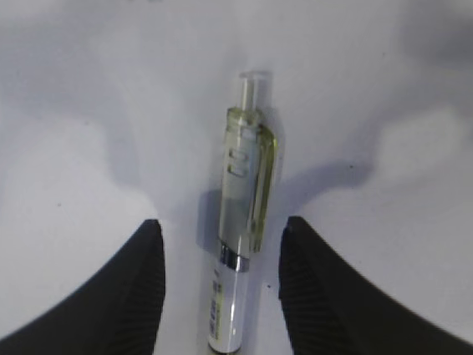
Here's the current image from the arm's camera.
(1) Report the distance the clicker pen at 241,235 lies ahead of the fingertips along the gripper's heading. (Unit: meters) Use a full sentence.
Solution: Looking down the gripper's axis, the fingertips are behind the clicker pen at 241,235 by 0.006 meters.
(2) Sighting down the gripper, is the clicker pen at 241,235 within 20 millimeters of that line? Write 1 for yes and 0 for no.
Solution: 1
